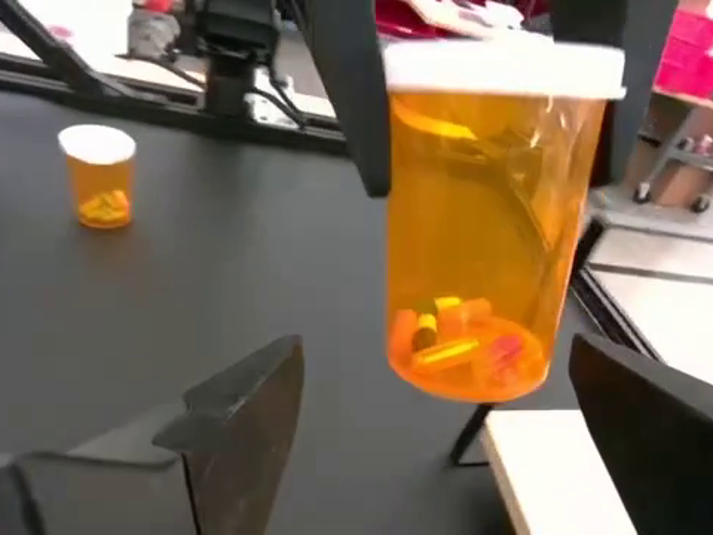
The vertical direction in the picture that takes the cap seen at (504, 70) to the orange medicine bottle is down.
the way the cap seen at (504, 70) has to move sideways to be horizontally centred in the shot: left.
